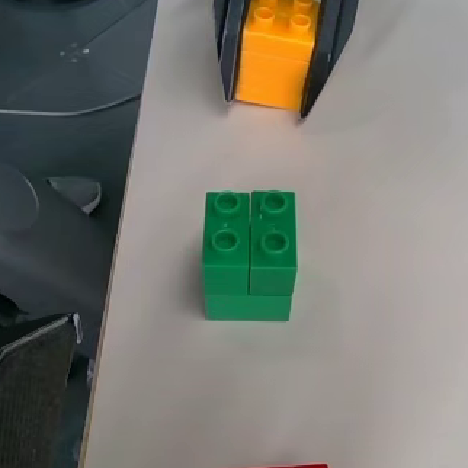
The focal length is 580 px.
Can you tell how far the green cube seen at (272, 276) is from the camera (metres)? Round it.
0.20 m or so.
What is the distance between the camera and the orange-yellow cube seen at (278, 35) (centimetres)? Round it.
26 cm or so.
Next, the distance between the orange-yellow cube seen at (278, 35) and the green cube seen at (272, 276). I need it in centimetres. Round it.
Straight line: 13 cm.
